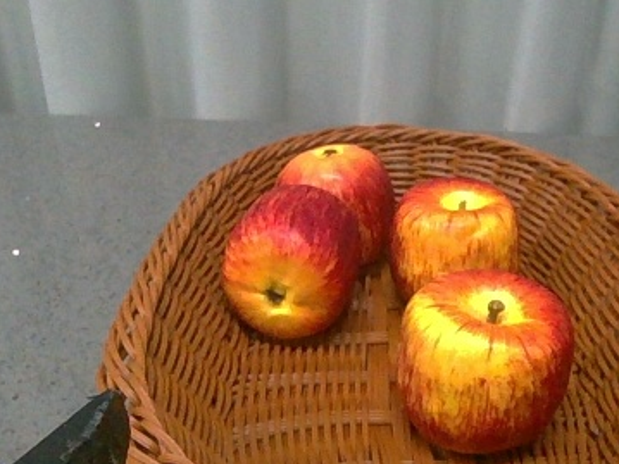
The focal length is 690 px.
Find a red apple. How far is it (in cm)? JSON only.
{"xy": [452, 221], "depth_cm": 33.2}
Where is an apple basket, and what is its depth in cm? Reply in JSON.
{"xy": [276, 449], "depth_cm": 27.9}
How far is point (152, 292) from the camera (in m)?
0.286
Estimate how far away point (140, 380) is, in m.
0.233
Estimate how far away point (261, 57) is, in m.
0.663
